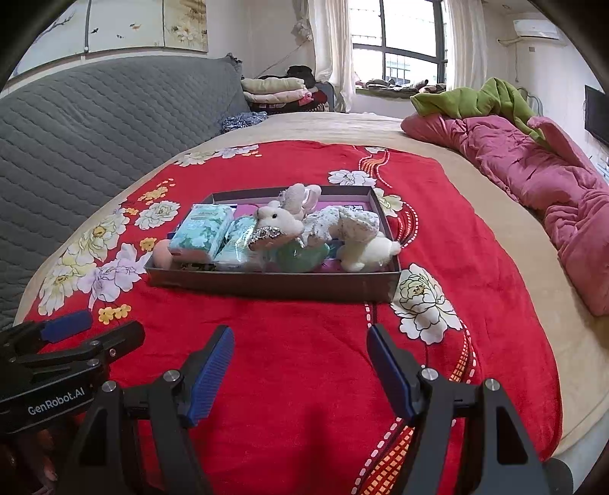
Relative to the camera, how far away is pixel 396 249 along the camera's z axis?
0.726ft

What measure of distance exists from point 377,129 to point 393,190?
31.62 inches

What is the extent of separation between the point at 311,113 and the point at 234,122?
58.8cm

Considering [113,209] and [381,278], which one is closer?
[381,278]

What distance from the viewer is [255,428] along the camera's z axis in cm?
14.7

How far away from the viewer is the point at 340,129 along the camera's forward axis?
3.093 feet

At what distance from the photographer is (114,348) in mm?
99

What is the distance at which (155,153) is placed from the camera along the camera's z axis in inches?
28.64

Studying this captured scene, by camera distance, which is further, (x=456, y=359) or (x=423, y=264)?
(x=423, y=264)

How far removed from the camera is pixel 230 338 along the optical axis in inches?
4.47

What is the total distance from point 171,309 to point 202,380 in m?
0.196

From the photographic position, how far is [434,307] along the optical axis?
0.643 feet

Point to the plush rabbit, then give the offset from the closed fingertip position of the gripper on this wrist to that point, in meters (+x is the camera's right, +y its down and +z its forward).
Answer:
(280, 222), offset (-0.021, -0.077, 0.081)

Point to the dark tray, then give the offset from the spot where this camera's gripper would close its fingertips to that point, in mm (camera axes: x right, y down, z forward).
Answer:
(275, 283), offset (-28, -20, 100)

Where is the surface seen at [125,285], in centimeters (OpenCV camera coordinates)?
(-24.0, 2.5, 25.1)

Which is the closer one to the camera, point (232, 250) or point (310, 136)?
point (232, 250)

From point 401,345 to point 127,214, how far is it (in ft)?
1.826

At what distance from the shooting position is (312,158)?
0.556 meters

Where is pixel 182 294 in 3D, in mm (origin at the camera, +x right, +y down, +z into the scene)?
(-142, 33, 250)
